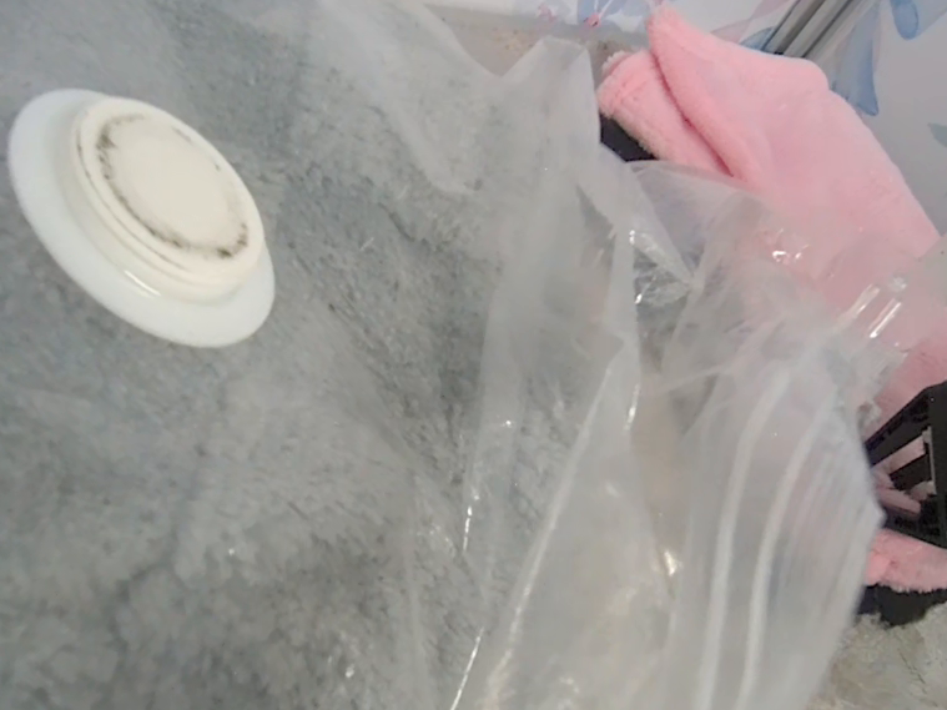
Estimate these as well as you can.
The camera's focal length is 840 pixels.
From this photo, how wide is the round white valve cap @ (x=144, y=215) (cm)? Roughly 5.9cm.
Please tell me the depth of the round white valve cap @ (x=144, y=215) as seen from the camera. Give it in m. That's 0.157m.
